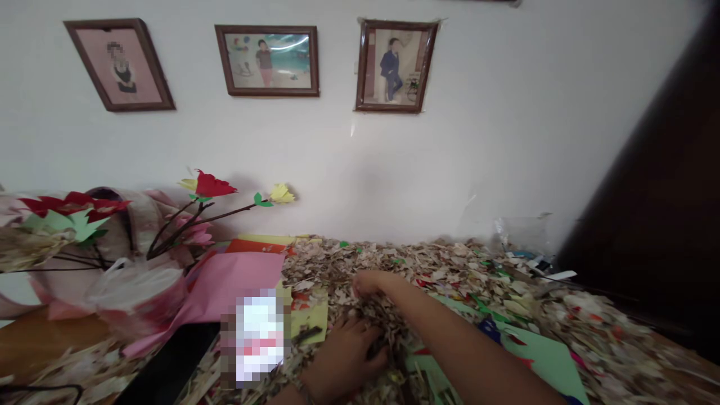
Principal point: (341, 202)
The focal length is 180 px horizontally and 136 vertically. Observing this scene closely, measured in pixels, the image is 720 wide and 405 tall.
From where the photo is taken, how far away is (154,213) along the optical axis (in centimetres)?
38.7

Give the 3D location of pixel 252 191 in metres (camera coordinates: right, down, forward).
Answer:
(-0.249, -0.041, 0.499)

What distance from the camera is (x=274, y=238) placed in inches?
21.83

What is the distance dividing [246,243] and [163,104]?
0.483m

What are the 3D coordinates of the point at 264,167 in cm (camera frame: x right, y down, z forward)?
(-20.6, -12.3, 47.9)

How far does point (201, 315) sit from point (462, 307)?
0.523 metres

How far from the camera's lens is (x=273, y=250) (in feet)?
1.724

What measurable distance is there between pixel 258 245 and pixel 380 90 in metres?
0.613

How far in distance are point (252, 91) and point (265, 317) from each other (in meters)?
0.668

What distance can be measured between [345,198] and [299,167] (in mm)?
175

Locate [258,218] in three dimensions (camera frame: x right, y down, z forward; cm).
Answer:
(-25.8, 6.8, 55.4)

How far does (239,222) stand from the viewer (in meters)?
0.555

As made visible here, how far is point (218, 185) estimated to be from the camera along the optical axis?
356 millimetres

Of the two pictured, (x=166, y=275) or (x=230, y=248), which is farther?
(x=230, y=248)

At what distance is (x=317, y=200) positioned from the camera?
1.763 feet

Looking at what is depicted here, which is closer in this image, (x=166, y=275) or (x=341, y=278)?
(x=166, y=275)

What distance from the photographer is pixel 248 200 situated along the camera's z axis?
0.511 metres

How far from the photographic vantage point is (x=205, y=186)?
35.2 cm

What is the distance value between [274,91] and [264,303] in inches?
24.73

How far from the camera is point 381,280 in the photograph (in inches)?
11.70

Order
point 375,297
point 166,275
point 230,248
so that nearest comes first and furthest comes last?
point 166,275 → point 375,297 → point 230,248

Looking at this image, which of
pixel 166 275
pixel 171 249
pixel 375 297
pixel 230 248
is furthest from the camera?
pixel 230 248

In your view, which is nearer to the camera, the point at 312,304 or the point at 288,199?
the point at 312,304
